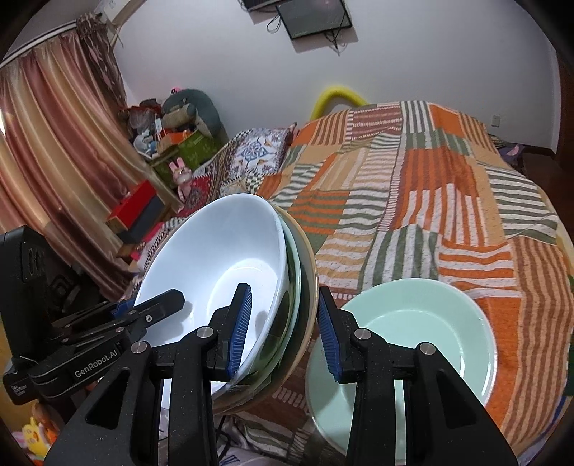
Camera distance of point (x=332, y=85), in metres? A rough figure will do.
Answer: about 1.19 metres
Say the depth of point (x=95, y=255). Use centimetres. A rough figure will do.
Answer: about 115 centimetres
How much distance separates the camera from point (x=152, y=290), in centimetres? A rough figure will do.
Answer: about 16 centimetres
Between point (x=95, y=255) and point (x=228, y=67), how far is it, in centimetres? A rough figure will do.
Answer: about 162 centimetres
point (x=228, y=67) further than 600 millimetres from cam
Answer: yes
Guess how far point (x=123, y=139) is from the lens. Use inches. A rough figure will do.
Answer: about 50 inches
